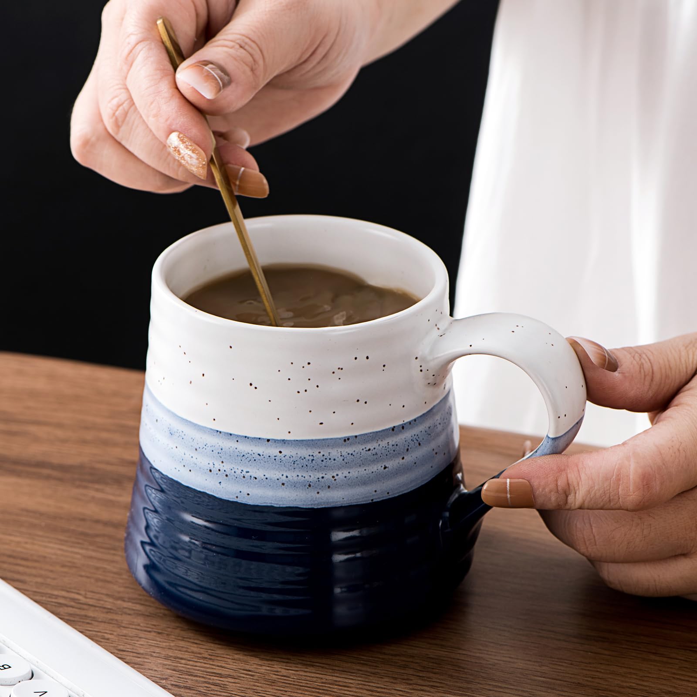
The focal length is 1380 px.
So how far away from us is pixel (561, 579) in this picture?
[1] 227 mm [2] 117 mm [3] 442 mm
[3]

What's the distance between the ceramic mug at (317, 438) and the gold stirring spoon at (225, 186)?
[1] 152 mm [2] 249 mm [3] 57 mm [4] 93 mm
[4]

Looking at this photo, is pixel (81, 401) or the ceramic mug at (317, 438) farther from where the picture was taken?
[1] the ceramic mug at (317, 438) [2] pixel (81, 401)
[2]

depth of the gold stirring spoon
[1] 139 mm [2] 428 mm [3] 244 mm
[2]

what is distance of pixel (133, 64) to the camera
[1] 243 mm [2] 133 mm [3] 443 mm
[3]

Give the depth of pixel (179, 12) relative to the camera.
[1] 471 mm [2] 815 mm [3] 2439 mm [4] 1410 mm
[1]

